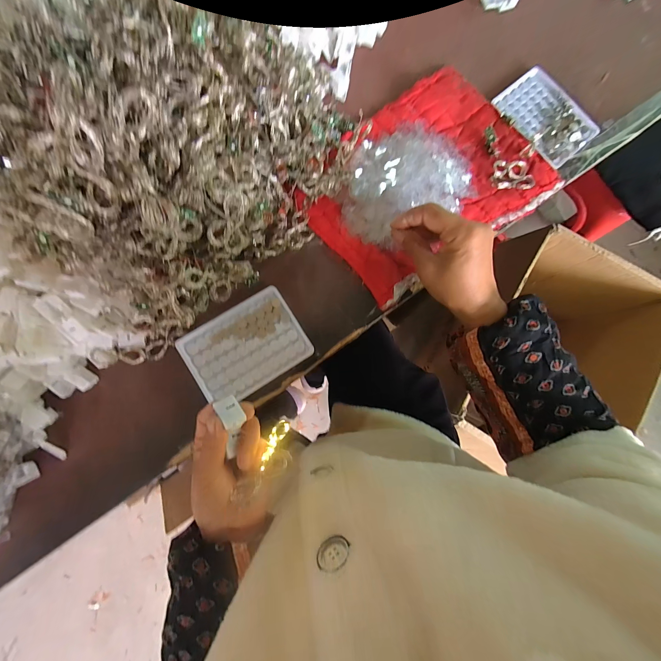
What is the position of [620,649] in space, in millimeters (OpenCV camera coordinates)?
(122, 134, 123)

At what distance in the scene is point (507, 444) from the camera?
319 mm

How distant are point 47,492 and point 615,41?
97.6cm

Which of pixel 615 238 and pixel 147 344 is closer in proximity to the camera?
pixel 147 344

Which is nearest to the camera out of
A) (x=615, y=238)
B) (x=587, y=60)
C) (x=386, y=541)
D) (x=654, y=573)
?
(x=654, y=573)

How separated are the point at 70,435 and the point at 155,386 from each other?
0.353 feet

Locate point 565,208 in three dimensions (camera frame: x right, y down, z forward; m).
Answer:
(0.945, -0.493, 1.180)

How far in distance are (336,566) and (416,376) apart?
35.2cm

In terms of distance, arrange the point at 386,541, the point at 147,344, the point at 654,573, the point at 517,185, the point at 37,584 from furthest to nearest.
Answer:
the point at 37,584, the point at 517,185, the point at 147,344, the point at 386,541, the point at 654,573

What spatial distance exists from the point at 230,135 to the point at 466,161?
299 millimetres

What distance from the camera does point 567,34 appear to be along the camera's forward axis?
44.4 centimetres

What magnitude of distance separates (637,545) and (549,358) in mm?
159

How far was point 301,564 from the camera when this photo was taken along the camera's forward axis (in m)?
0.211

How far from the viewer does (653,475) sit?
225mm

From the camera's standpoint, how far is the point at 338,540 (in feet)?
0.693

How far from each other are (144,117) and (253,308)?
19.1 centimetres

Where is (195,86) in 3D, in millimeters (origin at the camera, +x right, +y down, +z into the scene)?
(-113, -205, 245)

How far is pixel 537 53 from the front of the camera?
43.8 centimetres

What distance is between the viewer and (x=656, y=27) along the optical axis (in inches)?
17.80

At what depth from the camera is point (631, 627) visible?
0.421 feet

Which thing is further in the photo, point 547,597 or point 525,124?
point 525,124

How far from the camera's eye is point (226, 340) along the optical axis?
33.9cm

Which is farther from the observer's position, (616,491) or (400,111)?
(400,111)
